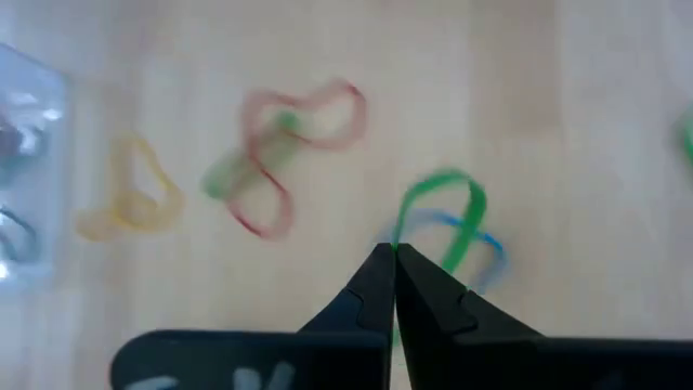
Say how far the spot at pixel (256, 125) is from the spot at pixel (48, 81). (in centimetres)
~18.8 centimeters
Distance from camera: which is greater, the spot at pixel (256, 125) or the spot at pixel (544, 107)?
The spot at pixel (256, 125)
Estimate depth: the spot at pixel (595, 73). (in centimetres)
~18.5 centimeters
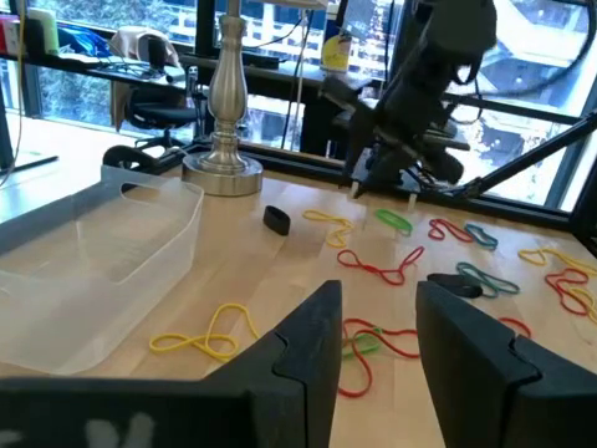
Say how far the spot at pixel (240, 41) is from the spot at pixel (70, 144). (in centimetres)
~294.6 centimeters
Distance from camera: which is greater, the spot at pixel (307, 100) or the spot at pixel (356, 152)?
The spot at pixel (307, 100)
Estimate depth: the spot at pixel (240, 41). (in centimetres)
~58.7 centimeters
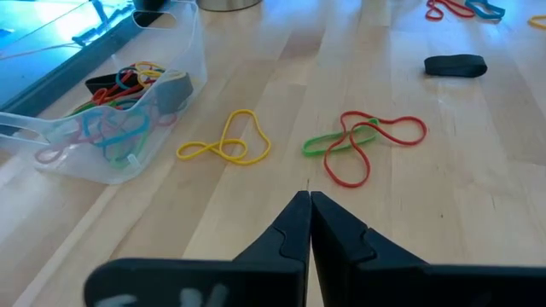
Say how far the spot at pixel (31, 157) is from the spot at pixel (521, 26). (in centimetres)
~60.8 centimeters
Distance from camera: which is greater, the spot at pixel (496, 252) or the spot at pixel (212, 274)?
The spot at pixel (496, 252)
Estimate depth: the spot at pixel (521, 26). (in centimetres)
~38.5 centimeters
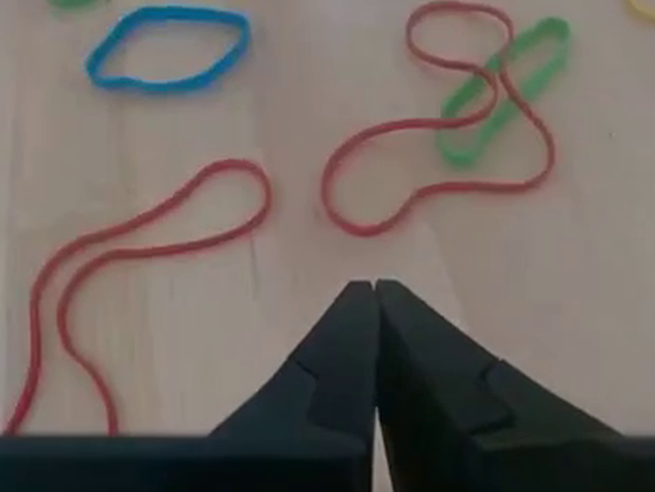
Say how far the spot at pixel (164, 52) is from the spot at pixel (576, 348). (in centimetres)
~19.5 centimeters
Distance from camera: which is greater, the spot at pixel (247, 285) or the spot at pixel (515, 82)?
The spot at pixel (515, 82)
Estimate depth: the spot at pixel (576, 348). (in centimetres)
~18.1 centimeters
